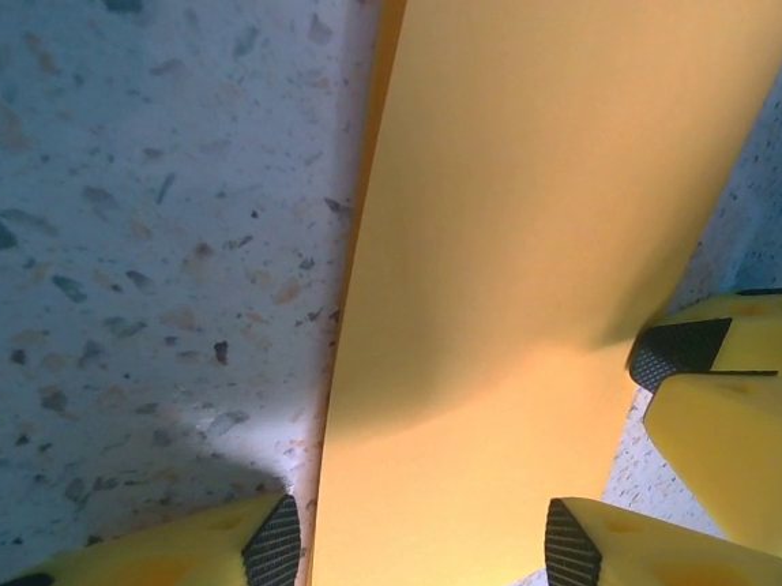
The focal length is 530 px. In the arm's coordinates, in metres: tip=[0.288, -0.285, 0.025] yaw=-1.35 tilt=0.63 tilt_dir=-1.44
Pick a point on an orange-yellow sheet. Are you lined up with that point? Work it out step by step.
Orange-yellow sheet: pixel (560, 139)
Going straight down, the gripper lands at: (379, 474)
Gap right in the picture ≈ 0.039 m
Gap up in the picture ≈ 0.058 m
Picture right, in the arm's axes = (cos(yaw), sin(yaw)) = (cos(-1.35), sin(-1.35)) = (0.219, -0.976)
Picture up, in the arm's axes = (-sin(yaw), cos(yaw)) = (0.976, 0.219)
Move = gap right * picture right + gap up * picture up = 0.039 * (0.219, -0.976) + 0.058 * (0.976, 0.219) = (0.065, -0.025) m
Target = tip + move = (0.288, -0.285) + (0.065, -0.025) = (0.353, -0.310) m
Length of the move = sqrt(0.065^2 + (-0.025)^2) = 0.070 m
Lined up (within 0.02 m)? 0.070 >= 0.02, so no
